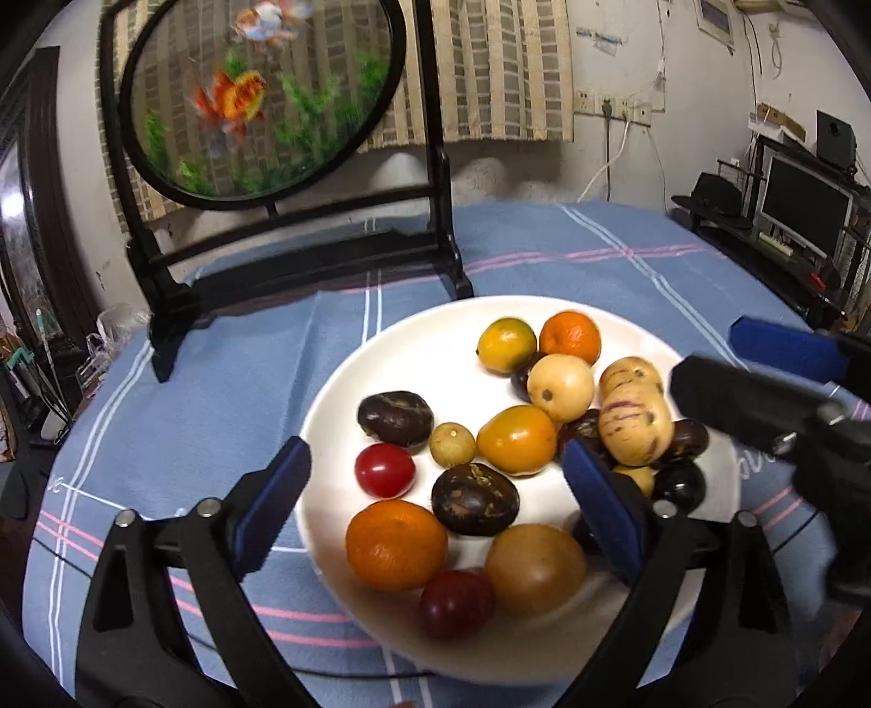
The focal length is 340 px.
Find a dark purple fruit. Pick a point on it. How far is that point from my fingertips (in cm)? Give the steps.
Where the fingertips would meet: pixel (434, 432), depth ≈ 13.1 cm
Dark purple fruit: pixel (394, 416), depth ≈ 17.7 cm
Ahead = object depth - fingertip depth = 17.7 - 13.1 = 4.6 cm
Right of the fingertips ≈ -2.2 cm
Down from the fingertips ≈ 0.4 cm
Distance = sqrt(ahead^2 + right^2 + down^2) = sqrt(4.6^2 + (-2.2)^2 + 0.4^2) = 5.1 cm
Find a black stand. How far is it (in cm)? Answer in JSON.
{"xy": [179, 305], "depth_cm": 31.0}
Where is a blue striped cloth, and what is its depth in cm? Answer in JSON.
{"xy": [225, 394], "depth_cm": 24.5}
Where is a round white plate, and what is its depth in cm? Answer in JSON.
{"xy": [424, 355], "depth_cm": 24.4}
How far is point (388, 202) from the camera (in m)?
0.309
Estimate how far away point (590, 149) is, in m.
0.863
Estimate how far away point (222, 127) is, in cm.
21.8
